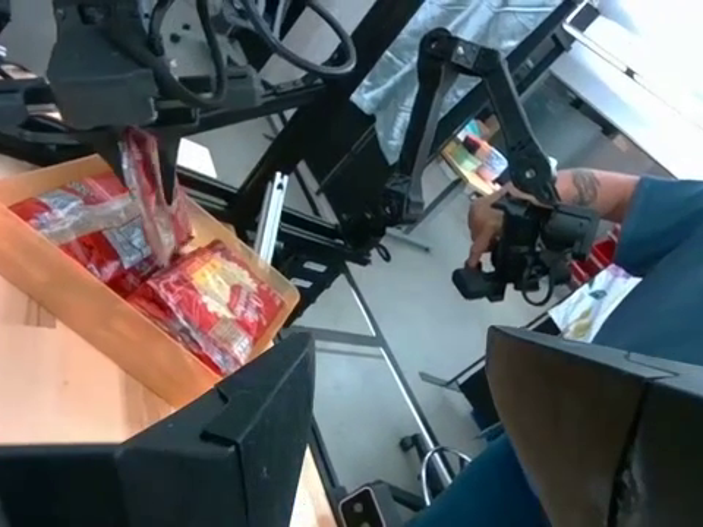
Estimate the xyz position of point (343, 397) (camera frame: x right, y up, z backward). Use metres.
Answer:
(-0.036, -0.599, -2.111)

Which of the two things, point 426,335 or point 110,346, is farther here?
point 426,335

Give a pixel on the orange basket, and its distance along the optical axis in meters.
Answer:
(104, 314), 0.387 meters

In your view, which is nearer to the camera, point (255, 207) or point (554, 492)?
point (554, 492)

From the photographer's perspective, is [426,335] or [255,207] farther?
[426,335]

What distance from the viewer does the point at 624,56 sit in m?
4.10

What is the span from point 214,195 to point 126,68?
1.245 ft

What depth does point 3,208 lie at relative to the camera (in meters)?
0.36

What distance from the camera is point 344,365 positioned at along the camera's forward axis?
230.3cm

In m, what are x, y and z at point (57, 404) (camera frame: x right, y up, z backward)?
(-0.223, -0.108, -0.358)

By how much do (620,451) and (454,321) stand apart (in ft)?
11.77

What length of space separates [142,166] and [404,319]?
9.038 feet

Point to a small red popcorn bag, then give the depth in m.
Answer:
(150,198), 0.373 m

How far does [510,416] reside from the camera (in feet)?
0.30

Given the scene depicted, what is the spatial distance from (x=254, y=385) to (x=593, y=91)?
502.3 centimetres

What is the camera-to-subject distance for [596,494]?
2.55 inches

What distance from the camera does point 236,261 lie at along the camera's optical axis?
530mm

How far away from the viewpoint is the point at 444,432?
244.1 cm

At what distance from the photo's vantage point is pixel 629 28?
402.8cm
